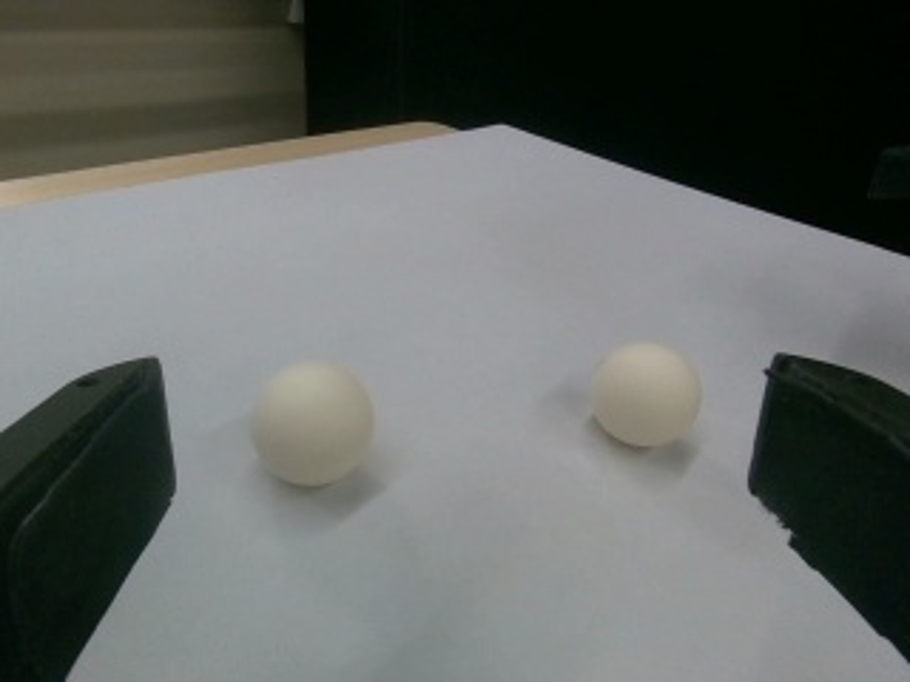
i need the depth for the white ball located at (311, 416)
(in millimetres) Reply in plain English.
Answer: Around 187mm.
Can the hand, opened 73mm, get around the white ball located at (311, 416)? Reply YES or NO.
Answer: YES
